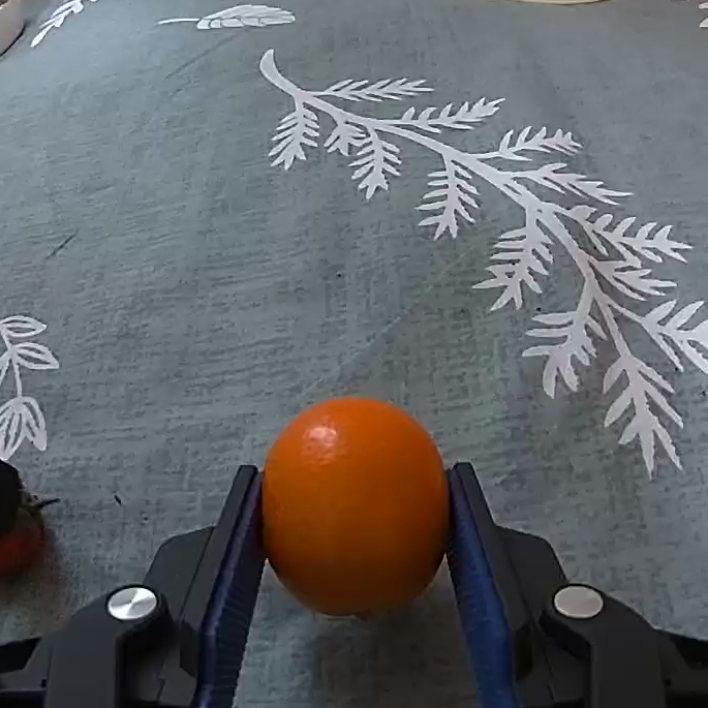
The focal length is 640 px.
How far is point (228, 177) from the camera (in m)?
0.243
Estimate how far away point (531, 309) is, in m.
0.177
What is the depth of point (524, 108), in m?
0.249
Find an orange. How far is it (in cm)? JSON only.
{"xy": [351, 475], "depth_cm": 10.2}
